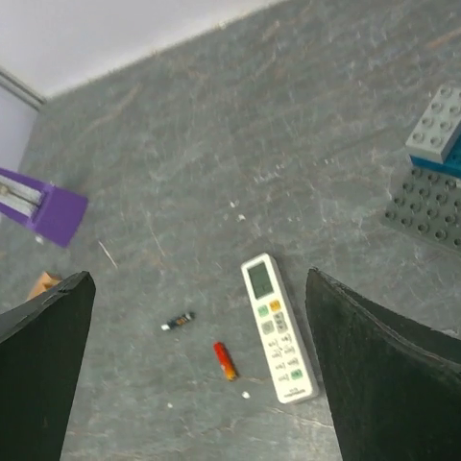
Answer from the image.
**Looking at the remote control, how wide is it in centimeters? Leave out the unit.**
4

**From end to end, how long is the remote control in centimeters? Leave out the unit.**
15

